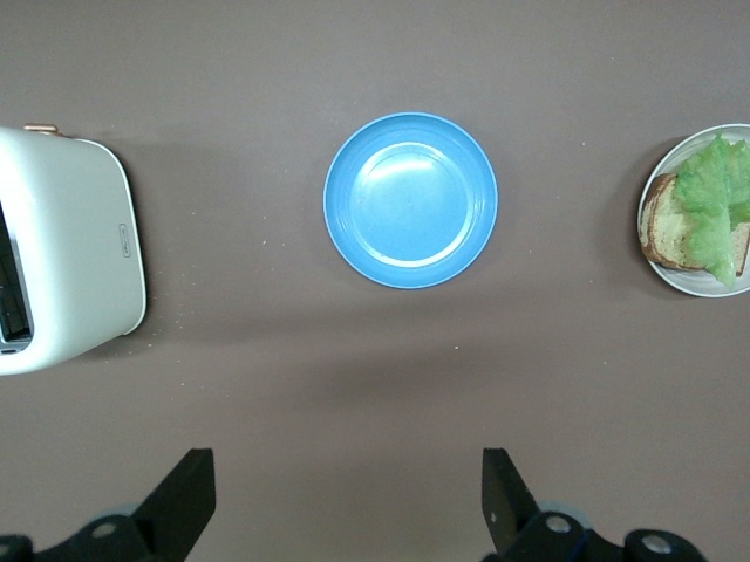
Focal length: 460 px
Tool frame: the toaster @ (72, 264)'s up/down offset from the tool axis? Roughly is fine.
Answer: up by 6 centimeters
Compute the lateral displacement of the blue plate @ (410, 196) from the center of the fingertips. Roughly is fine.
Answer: right by 5 centimeters
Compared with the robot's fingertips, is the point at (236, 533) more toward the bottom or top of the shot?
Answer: bottom
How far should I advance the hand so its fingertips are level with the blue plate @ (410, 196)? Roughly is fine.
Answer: 38 centimeters
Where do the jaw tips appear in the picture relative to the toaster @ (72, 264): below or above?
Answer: below
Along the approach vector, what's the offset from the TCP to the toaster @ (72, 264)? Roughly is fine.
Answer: 26 centimeters
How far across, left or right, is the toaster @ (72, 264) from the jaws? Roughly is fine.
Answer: left by 27 centimeters
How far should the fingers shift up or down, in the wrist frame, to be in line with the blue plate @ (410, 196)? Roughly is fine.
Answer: up by 13 centimeters
